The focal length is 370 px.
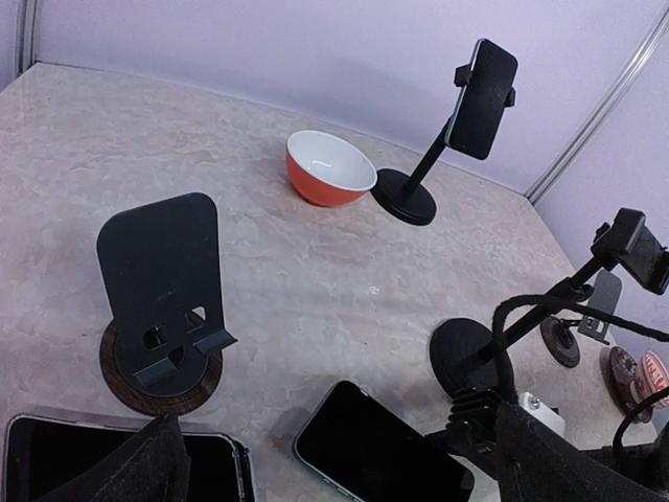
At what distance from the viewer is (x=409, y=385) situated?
0.324 meters

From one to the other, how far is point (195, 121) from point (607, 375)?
770 mm

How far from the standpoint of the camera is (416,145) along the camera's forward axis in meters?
0.747

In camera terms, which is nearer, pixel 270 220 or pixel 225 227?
pixel 225 227

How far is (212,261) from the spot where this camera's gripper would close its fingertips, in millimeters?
133

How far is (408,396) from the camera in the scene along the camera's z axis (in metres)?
0.316

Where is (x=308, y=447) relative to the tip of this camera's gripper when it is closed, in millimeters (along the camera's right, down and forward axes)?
(-19, 81, 130)

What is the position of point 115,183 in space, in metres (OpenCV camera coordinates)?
(-0.229, -0.071, 0.334)

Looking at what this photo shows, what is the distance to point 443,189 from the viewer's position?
649mm

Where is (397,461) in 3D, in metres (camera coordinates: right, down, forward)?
(0.045, 0.152, 0.235)

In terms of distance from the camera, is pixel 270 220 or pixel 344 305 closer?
pixel 344 305

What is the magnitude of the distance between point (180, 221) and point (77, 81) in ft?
1.540

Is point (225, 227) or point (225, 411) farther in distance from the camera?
point (225, 227)

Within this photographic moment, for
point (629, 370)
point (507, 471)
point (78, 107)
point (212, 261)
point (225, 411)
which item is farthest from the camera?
point (629, 370)

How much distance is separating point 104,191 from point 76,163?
58 millimetres

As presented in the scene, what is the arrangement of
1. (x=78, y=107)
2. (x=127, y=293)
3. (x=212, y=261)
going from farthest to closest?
(x=78, y=107) > (x=212, y=261) > (x=127, y=293)

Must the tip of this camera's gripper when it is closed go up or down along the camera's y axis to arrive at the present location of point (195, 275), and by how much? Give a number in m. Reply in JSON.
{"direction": "up", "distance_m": 0.037}

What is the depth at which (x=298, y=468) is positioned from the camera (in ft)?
0.762

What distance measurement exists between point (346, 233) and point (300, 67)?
333 millimetres

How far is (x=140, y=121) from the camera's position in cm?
41.9

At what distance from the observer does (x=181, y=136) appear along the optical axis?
17.02 inches

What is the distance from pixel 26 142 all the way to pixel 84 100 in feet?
0.404

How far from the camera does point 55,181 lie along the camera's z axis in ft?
0.981

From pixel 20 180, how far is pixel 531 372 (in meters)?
0.631

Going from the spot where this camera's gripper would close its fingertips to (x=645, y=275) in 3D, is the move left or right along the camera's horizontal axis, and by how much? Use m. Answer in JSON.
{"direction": "right", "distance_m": 0.238}

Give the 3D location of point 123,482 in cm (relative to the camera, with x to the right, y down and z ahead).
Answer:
(-4.6, 5.1, 6.1)

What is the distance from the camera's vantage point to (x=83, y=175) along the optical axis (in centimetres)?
32.1
